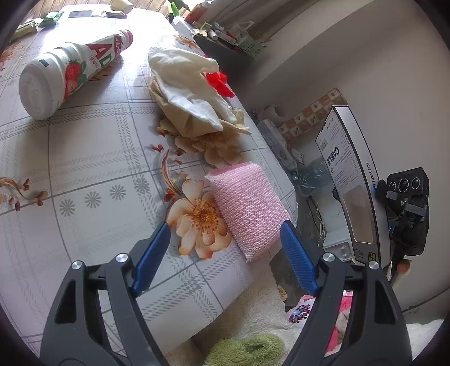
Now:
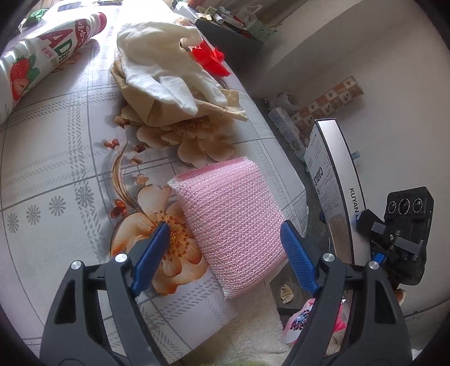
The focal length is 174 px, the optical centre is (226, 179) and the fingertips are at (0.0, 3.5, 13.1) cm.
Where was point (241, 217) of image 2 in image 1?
[255, 199]
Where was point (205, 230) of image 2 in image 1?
[231, 209]
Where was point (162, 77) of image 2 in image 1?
[194, 99]
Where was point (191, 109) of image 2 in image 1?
[220, 126]
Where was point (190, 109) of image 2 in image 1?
[219, 127]
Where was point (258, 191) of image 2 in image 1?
[263, 184]
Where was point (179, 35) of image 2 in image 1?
[202, 65]
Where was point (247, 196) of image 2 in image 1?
[257, 186]
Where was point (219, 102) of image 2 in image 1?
[231, 121]
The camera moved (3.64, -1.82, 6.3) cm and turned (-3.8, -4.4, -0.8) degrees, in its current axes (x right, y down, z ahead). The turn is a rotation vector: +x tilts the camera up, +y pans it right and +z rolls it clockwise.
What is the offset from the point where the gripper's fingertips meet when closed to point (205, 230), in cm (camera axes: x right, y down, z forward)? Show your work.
Match in image 1: (231, 209)
Lens distortion: small
Without the rotation = (231, 209) rotated by (3.8, 4.4, 0.8) degrees = (244, 198)
Parallax in x = 244 - 205 = 39 px
Pixels from centre = 244 - 226 = 18 px
Depth = (focal length * move right - pixels from centre * move ahead) / parallax = (174 * 3.64 - 18 * 6.3) / 39 = (633.36 - 113.4) / 39 = 519.96 / 39 = 13.3 cm
Right of the camera ~ -1.7 cm
Down from the camera ~ 4.1 cm
Offset = (right, down, depth) - fingertips = (-1.7, 4.1, 13.3) - (0.0, 3.5, 13.1) = (-1.7, 0.6, 0.2) cm
If I closed now, would that point be between the fingertips? yes
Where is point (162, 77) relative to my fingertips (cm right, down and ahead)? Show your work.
Match in image 1: (194, 99)
Lens distortion: too large to triangulate
Depth by eye ~ 13.3 cm
Right of the camera ~ -6.0 cm
Down from the camera ~ -9.5 cm
Offset = (right, down, depth) - fingertips = (-6.0, -9.5, 13.3) - (0.0, 3.5, 13.1) = (-6.0, -13.0, 0.2) cm
If I closed now, would that point be between the fingertips? no
